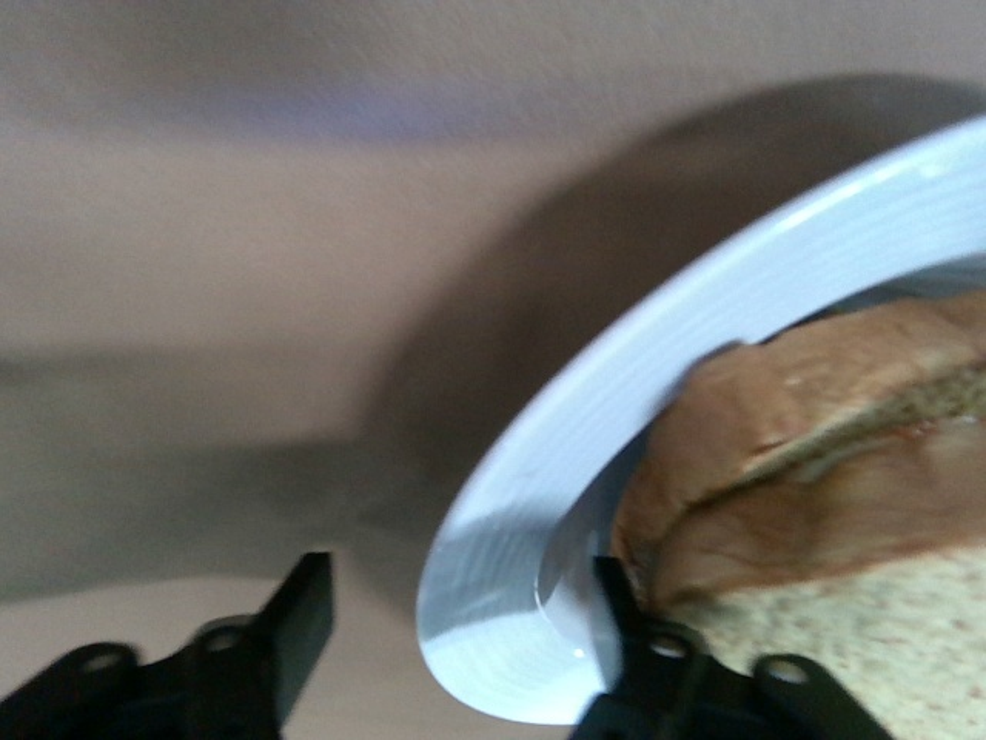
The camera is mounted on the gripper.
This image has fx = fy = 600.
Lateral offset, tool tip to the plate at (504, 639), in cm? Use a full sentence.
With respect to the gripper tips, the lateral displacement of the plate at (504, 639) is 1.2 cm to the right.
